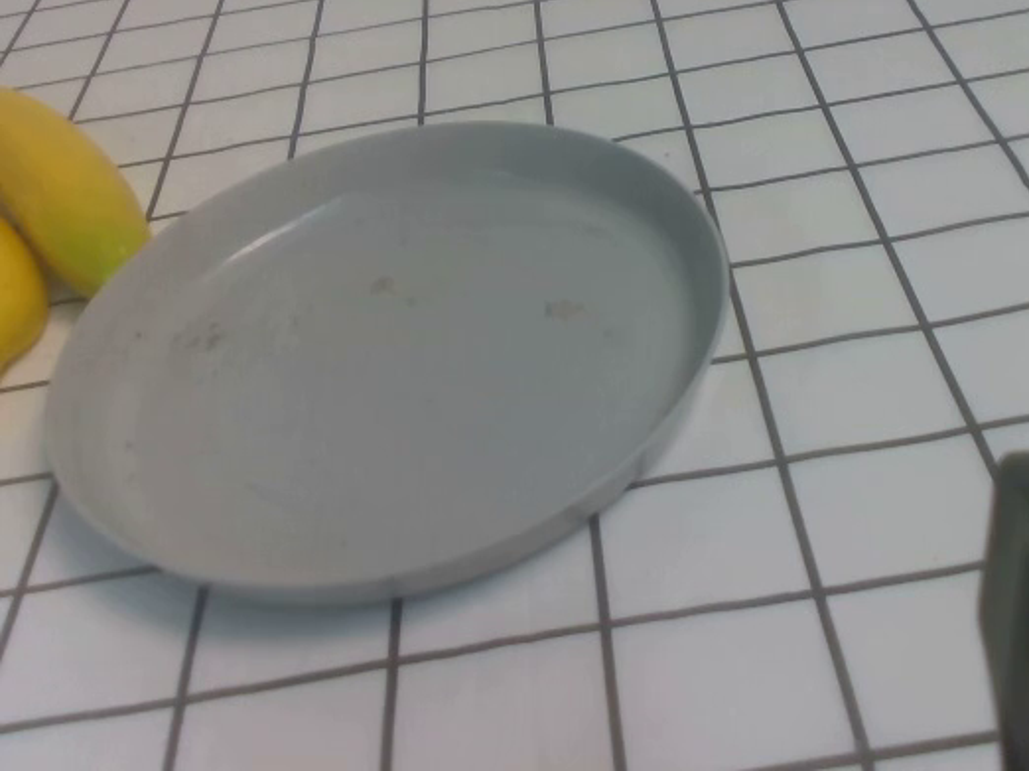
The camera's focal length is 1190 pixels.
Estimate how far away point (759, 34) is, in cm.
46.5
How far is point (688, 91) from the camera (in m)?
0.441
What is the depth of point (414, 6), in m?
0.525
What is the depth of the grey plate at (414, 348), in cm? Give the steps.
Physical span ~ 18.5 cm
Edges: (58, 477), (721, 256)
Span in the image = sqrt((721 - 58)**2 + (477 - 256)**2) = 699 px
Distance from the camera = focal length * physical span / span in the image = 1190 * 18.5 / 699 = 31.5 cm
